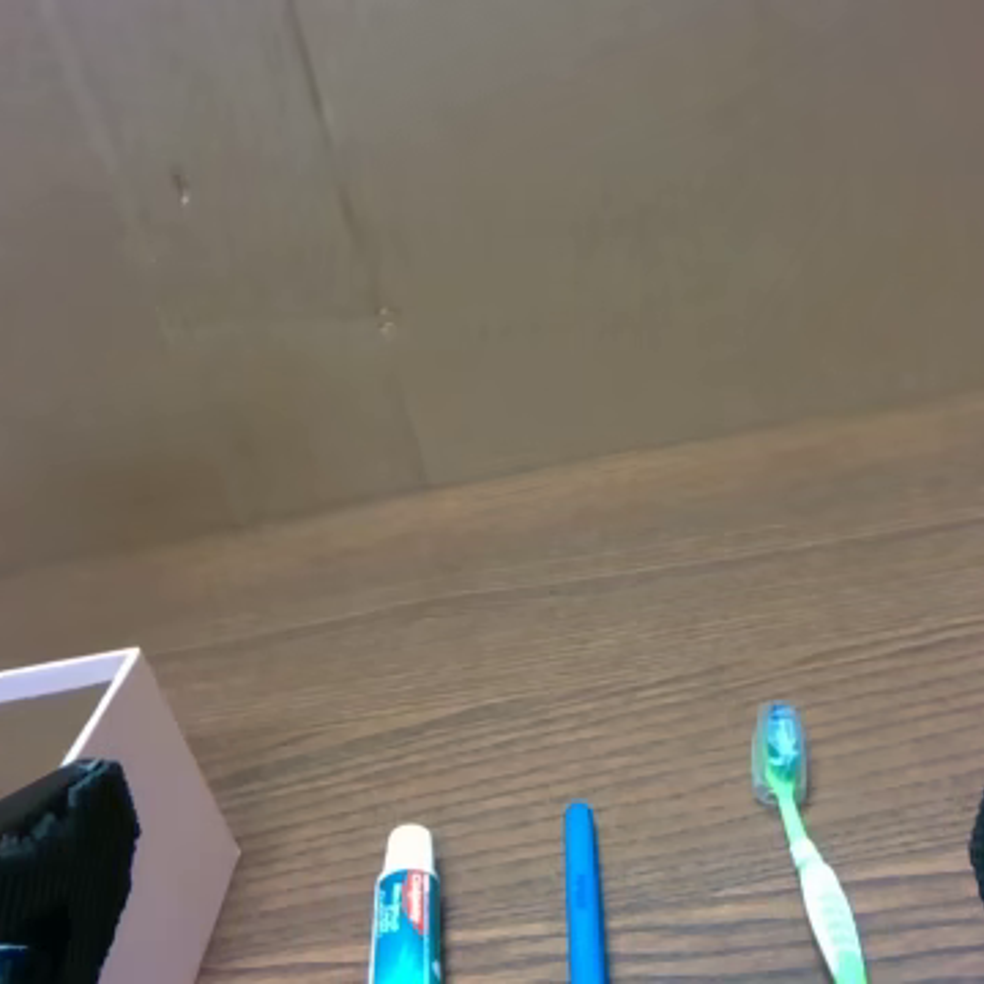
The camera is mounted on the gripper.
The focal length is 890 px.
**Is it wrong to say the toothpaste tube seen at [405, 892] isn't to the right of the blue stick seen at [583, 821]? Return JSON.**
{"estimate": "no"}

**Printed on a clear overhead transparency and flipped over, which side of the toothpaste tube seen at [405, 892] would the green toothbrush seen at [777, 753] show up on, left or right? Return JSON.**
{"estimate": "left"}

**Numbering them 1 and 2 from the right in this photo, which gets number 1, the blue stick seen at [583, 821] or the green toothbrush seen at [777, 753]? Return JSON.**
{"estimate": "the green toothbrush"}

